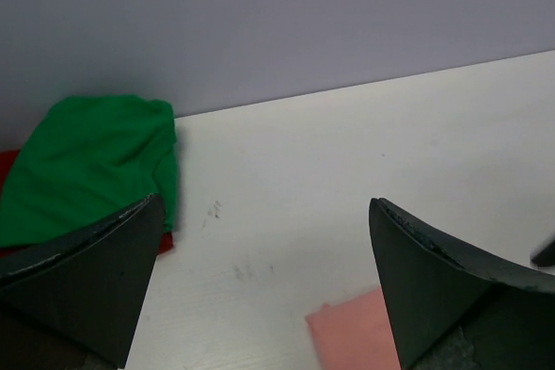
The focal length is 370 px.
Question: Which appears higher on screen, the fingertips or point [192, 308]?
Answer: The fingertips.

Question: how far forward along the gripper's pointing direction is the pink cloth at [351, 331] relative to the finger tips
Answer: 2.3 cm.

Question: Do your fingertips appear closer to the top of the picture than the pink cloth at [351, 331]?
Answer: Yes.

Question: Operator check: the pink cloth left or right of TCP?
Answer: Right.

